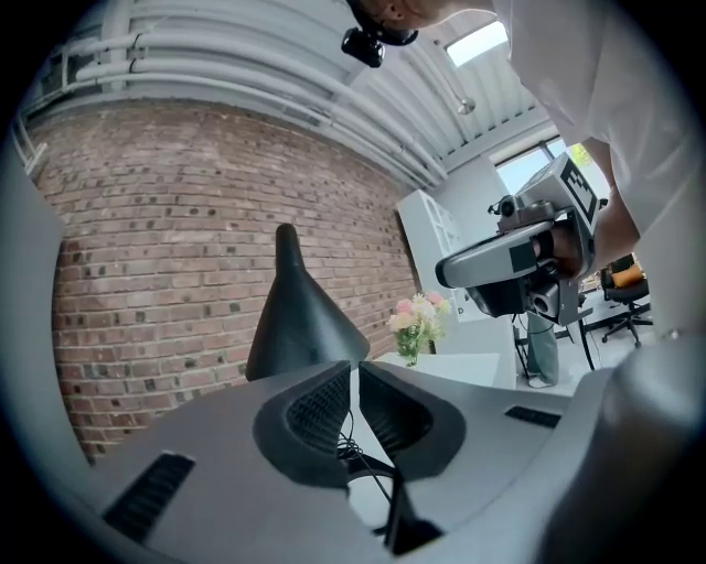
the surface at (x=389, y=147) or the lamp at (x=296, y=320) in front: The lamp at (x=296, y=320).
range offset the surface at (x=391, y=164) behind the surface at (x=417, y=331): 1.372 m.
the surface at (x=297, y=142) ↔ the surface at (x=226, y=237) distance: 0.918 m.
